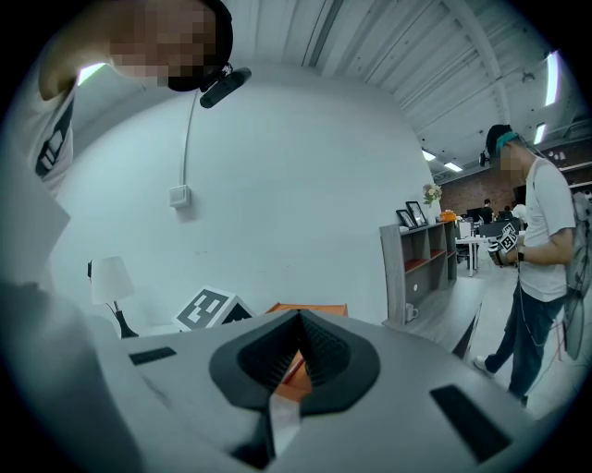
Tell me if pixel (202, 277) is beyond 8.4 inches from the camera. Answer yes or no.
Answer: yes
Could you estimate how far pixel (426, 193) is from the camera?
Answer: 31.1 inches
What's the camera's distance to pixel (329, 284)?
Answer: 26.1 inches
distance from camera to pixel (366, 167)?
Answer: 30.6 inches
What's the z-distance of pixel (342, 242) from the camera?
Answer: 27.3 inches
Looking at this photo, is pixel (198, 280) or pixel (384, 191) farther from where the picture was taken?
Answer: pixel (384, 191)
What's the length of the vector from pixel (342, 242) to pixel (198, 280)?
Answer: 27.7 inches
